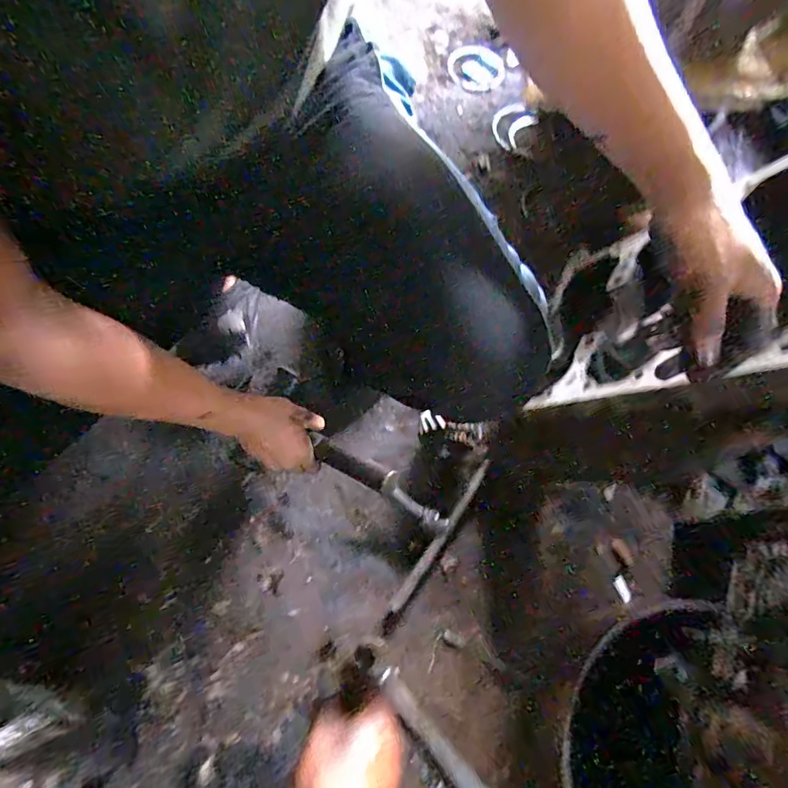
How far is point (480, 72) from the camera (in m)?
1.05
